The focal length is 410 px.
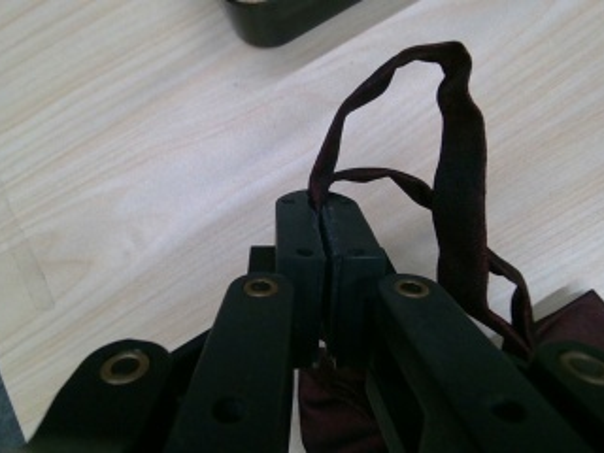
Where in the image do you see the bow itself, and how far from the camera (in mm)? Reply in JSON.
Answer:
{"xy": [593, 319], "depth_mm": 150}

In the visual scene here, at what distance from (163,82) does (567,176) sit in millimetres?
177

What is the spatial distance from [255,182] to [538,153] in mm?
115

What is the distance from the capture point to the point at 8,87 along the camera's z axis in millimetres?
197

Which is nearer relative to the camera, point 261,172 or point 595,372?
point 595,372

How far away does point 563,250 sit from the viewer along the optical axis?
161 mm

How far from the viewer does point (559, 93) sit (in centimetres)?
17.0

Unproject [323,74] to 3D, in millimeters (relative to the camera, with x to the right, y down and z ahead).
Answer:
(9, -67, 180)

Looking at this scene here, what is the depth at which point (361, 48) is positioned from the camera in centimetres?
18.0

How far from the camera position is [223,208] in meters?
0.176

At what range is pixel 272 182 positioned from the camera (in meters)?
0.175

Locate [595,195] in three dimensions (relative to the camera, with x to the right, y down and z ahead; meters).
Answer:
(0.114, -0.012, 0.163)

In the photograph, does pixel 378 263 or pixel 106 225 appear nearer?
pixel 378 263

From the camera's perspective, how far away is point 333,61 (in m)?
0.181

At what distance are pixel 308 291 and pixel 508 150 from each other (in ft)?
0.407

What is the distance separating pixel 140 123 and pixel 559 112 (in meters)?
0.179

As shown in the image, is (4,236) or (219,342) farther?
(4,236)

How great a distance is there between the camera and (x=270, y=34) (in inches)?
6.91
